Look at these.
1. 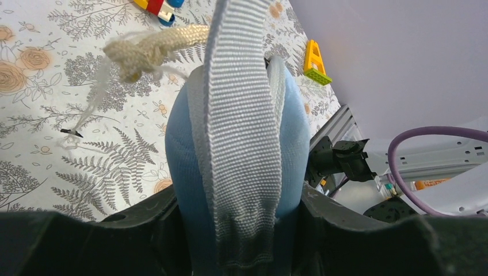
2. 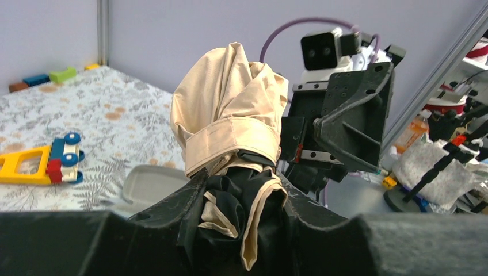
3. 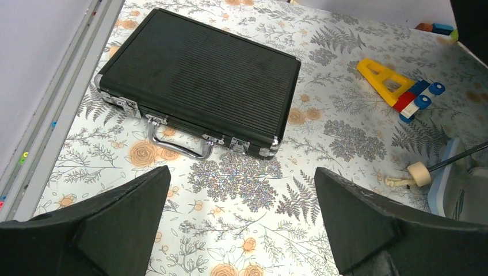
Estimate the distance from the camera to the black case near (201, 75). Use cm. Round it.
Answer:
40 centimetres
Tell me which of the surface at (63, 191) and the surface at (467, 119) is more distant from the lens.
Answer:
The surface at (467, 119)
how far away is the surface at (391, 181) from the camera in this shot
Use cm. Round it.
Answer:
45 centimetres
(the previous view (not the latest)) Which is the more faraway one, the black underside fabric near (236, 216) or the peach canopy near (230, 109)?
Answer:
The peach canopy
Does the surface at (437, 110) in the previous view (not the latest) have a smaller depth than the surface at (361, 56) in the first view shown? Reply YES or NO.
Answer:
NO
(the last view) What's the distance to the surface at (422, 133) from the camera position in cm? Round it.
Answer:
52 centimetres
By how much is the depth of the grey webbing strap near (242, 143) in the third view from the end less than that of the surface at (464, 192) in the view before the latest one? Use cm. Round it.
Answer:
68 centimetres
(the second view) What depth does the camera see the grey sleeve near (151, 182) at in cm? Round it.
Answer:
51 centimetres
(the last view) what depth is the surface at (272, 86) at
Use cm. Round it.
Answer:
42 centimetres
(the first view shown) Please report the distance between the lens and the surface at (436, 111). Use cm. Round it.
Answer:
70 centimetres
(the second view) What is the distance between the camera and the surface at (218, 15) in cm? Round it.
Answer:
75 centimetres
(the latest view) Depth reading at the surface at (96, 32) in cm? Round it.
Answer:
51 centimetres
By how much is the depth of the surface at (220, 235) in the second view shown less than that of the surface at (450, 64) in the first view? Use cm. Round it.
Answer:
55 centimetres
